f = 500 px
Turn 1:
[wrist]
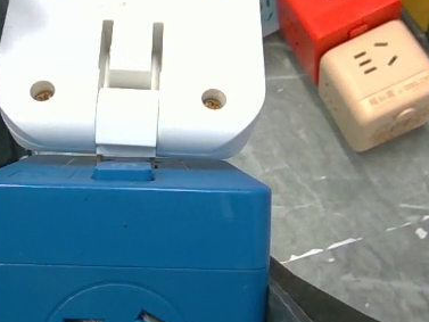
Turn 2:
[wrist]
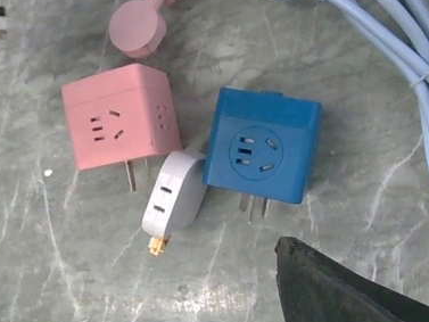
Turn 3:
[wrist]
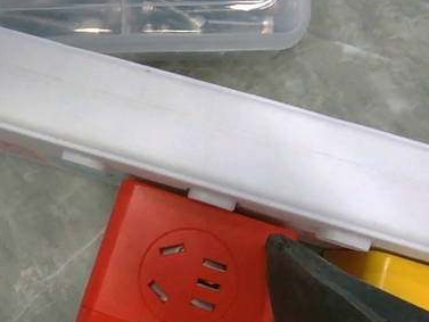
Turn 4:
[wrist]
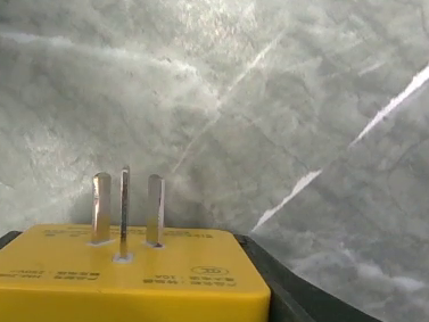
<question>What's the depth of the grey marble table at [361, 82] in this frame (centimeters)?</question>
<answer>Roughly 14.5 cm.</answer>
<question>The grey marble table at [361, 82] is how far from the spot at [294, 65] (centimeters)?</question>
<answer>Roughly 1.9 cm.</answer>
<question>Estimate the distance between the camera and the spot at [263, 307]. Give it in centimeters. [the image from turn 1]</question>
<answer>Roughly 9.9 cm.</answer>
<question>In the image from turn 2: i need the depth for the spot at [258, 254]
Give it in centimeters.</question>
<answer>Roughly 35.5 cm.</answer>
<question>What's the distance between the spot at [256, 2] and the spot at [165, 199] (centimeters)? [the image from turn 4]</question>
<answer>Roughly 6.5 cm.</answer>
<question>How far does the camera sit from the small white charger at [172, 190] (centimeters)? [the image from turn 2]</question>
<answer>Roughly 29.9 cm.</answer>
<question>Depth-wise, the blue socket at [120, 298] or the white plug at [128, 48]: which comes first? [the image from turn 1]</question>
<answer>The blue socket.</answer>
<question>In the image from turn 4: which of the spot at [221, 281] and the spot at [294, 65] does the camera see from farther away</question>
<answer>The spot at [294, 65].</answer>
